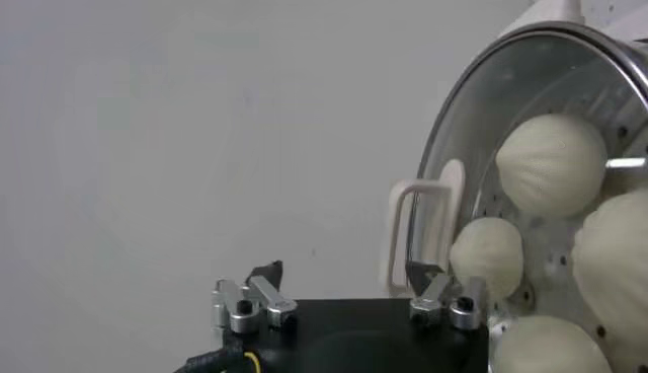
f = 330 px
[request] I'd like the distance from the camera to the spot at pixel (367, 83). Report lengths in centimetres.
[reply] 53
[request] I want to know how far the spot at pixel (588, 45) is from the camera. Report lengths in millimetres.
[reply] 218
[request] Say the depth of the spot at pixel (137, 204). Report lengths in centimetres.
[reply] 52
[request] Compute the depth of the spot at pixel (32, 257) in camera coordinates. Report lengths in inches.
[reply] 20
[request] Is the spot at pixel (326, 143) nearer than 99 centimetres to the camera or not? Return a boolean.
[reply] True
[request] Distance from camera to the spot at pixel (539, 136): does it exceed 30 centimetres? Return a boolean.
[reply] False
